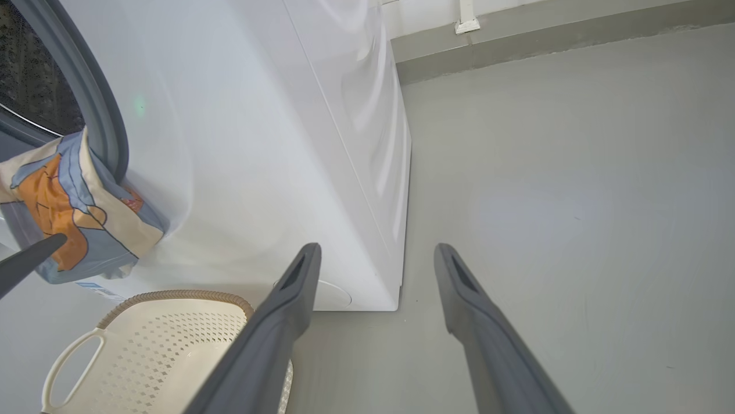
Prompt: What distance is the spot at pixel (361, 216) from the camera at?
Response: 28.3 centimetres

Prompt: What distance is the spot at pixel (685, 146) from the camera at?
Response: 44.8 centimetres

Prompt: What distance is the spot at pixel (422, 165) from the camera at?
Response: 61.3 centimetres

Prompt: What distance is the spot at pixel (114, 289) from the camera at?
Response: 48.6 centimetres

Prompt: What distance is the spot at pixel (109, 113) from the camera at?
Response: 22.0 centimetres

